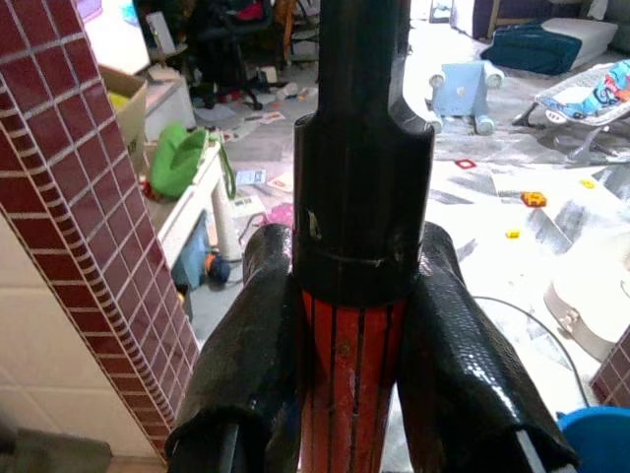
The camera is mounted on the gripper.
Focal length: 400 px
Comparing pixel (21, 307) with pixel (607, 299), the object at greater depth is pixel (607, 299).
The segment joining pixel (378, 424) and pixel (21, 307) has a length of 23.5 inches.
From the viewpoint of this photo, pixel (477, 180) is 61.4 inches away.
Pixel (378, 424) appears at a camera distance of 3.3 inches.
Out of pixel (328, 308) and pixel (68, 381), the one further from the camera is pixel (68, 381).
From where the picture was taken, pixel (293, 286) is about 2.8 inches away.
